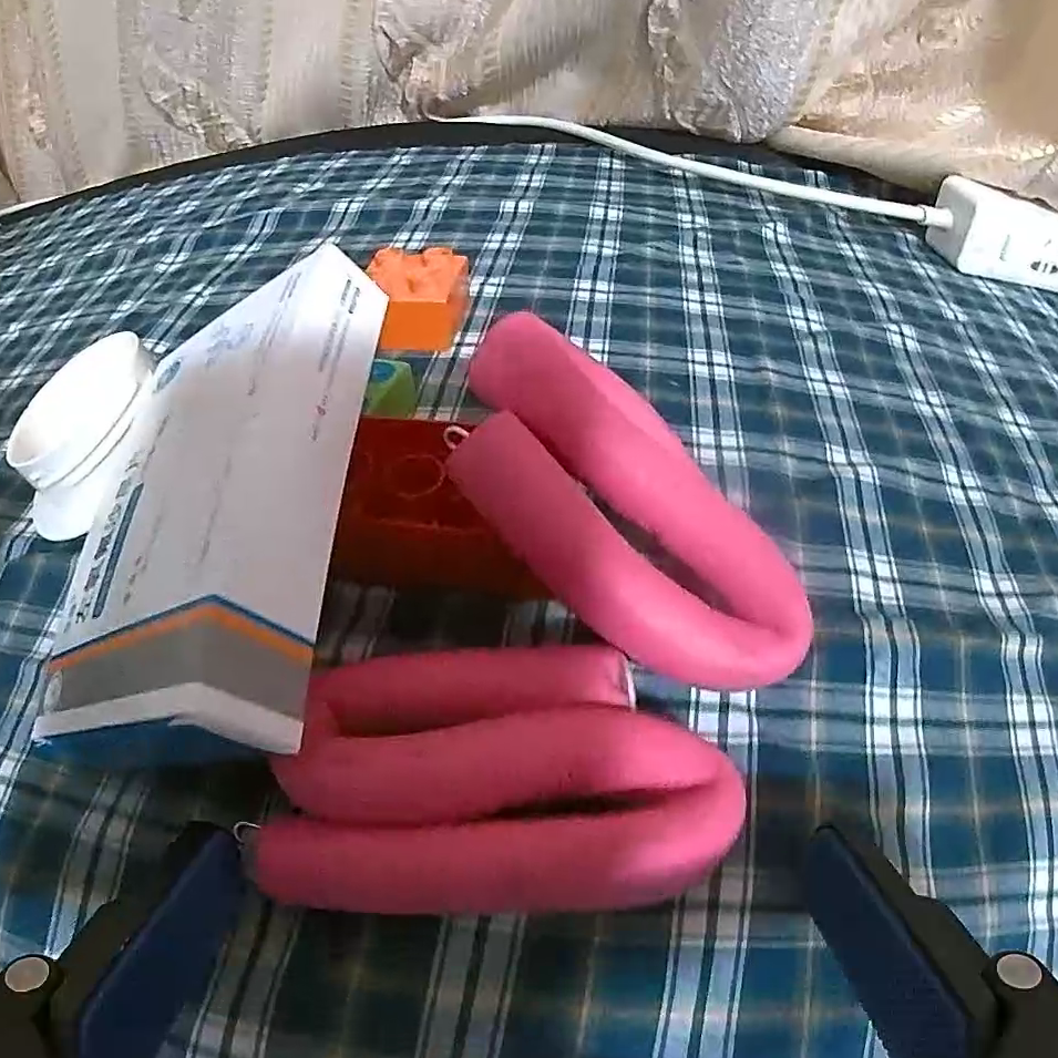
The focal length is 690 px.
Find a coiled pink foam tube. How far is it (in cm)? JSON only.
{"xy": [523, 792], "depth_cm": 10.3}
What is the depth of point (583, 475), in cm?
11.8
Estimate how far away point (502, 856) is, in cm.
9.7
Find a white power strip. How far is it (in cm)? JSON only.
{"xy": [1049, 240], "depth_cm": 23.0}
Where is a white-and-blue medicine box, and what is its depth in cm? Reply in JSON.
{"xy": [224, 537], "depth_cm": 9.2}
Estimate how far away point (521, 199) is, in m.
0.267
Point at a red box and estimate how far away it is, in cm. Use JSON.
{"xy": [412, 504], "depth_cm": 13.0}
